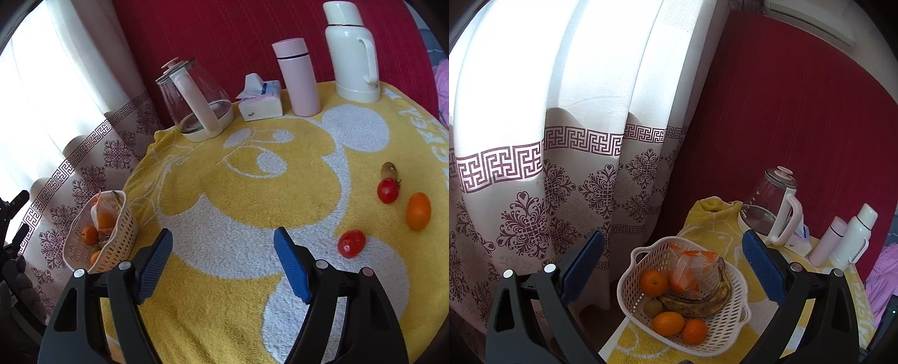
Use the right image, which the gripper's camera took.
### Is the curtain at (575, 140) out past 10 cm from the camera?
yes

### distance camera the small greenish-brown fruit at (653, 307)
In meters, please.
roughly 0.191 m

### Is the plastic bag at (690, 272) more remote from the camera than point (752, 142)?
no

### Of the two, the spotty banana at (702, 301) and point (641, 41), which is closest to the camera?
the spotty banana at (702, 301)

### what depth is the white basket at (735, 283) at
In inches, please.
roughly 9.3 in

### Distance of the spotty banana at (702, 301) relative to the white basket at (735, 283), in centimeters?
roughly 6.5 cm

